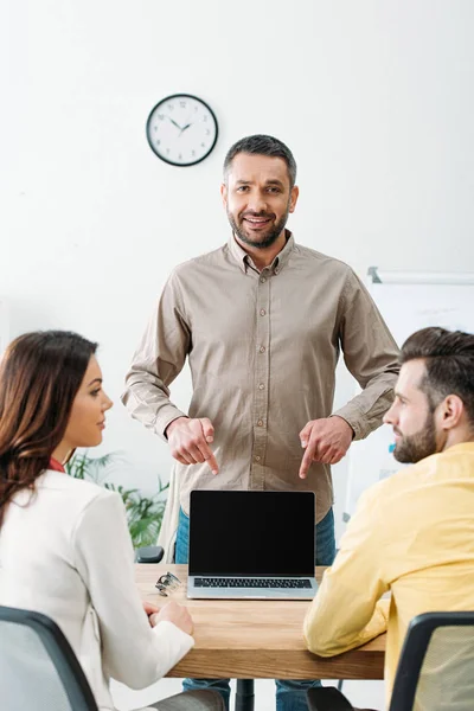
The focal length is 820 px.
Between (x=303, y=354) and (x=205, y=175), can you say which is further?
(x=205, y=175)

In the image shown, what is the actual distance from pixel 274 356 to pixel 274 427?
0.62 feet

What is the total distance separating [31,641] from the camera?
1226 millimetres

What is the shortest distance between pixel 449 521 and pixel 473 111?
123 inches

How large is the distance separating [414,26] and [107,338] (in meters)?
2.11

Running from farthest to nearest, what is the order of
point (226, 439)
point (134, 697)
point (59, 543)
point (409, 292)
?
1. point (409, 292)
2. point (134, 697)
3. point (226, 439)
4. point (59, 543)

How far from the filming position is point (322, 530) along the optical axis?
7.13 feet

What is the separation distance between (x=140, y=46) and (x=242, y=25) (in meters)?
0.50

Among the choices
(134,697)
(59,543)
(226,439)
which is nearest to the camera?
(59,543)

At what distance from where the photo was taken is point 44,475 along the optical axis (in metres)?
1.41

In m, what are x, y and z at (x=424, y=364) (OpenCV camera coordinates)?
(0.35, 0.02, 1.55)

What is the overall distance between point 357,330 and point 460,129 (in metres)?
2.10

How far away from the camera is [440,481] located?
1.36m

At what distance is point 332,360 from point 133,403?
56 centimetres

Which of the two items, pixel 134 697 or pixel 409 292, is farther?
pixel 409 292

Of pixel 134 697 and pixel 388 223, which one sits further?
pixel 388 223

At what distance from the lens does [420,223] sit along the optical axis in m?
4.00

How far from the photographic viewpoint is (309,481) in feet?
7.16

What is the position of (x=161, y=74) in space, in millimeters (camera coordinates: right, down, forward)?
(-363, -1359, 3967)

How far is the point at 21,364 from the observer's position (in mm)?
1468

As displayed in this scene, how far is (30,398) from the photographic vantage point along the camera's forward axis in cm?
145

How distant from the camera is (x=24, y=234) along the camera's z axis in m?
4.05

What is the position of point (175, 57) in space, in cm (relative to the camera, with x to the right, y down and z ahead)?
(-29, -143, 396)
